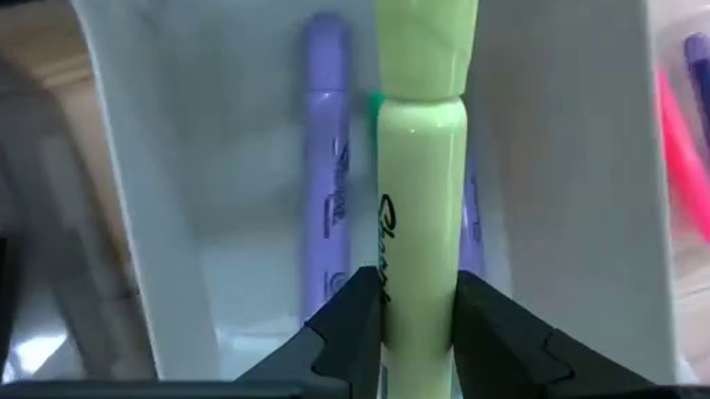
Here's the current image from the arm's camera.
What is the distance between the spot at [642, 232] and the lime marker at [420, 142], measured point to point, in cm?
8.1 centimetres

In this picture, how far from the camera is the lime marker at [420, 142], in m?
0.080 metres

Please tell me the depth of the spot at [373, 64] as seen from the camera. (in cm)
17.4 centimetres

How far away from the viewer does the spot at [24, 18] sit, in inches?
6.3 inches

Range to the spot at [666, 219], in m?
0.114 metres

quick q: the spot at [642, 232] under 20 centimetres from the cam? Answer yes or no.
yes

